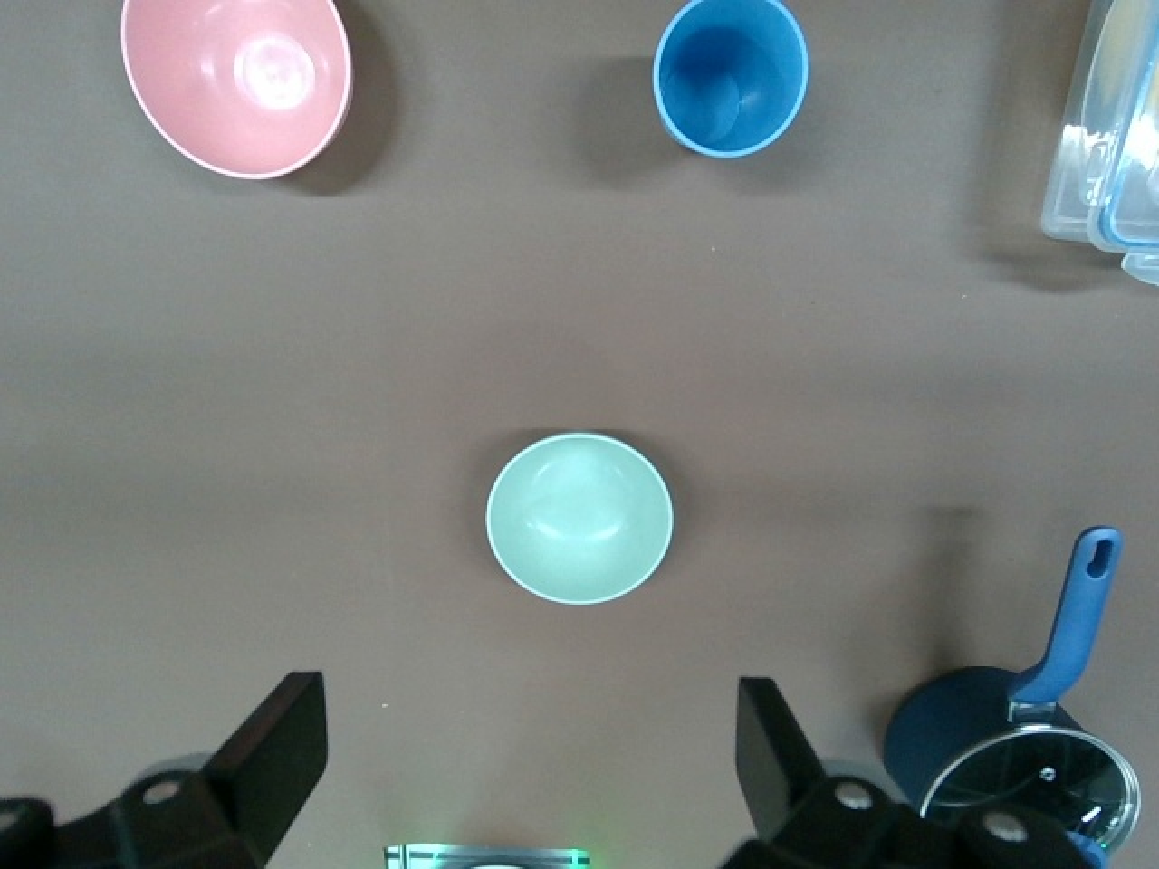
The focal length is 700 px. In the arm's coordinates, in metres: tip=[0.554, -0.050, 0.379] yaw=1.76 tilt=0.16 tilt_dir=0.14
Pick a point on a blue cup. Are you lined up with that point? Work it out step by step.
Blue cup: at (730, 71)
Where the gripper would land: (567, 376)
Offset right in the picture ≈ 0.113 m
Offset up in the picture ≈ 0.207 m
Picture right, in the arm's axes = (cos(yaw), sin(yaw)) = (cos(1.76), sin(1.76)) = (-0.188, 0.982)
Picture up, in the arm's axes = (-sin(yaw), cos(yaw)) = (-0.982, -0.188)
Move = offset right × picture right + offset up × picture up = 0.113 × (-0.188, 0.982) + 0.207 × (-0.982, -0.188) = (-0.225, 0.072) m
Goal = tip + move = (0.554, -0.050) + (-0.225, 0.072) = (0.329, 0.022) m
Length of the move = √((-0.225)² + 0.072²) = 0.236 m
Lined up (within 0.02 m)? 0.236 ≥ 0.02, so no
